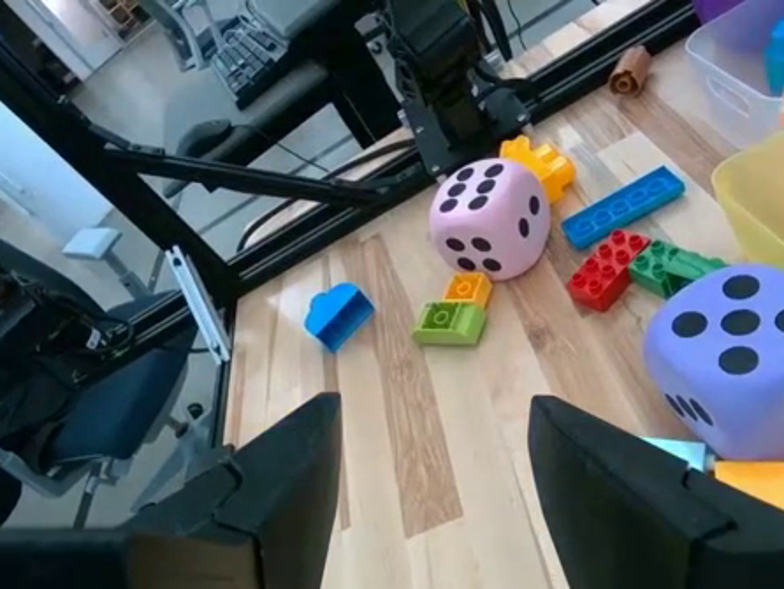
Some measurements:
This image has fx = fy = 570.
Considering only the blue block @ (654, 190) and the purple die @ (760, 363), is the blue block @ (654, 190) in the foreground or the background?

the background

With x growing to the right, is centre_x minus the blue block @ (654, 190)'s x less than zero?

yes

